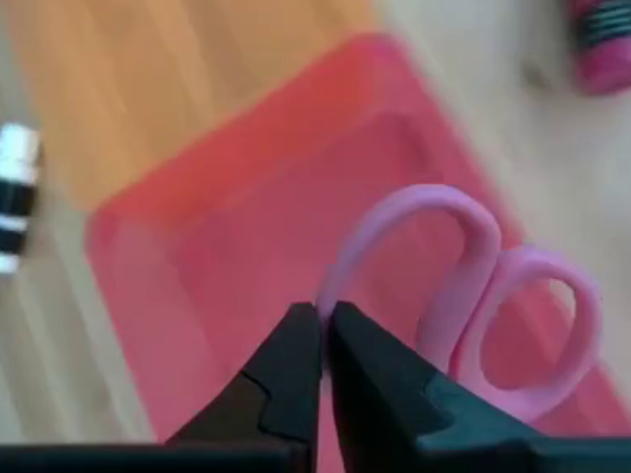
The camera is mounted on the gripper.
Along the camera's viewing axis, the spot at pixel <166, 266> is 33 centimetres out.
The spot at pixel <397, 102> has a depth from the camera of 30 centimetres.
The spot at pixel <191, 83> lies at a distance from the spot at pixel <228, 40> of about 4 centimetres.
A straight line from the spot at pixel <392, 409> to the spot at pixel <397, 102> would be 25 centimetres long.
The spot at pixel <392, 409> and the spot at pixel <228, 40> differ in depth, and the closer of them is the spot at pixel <392, 409>.
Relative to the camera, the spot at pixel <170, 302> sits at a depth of 32 centimetres.
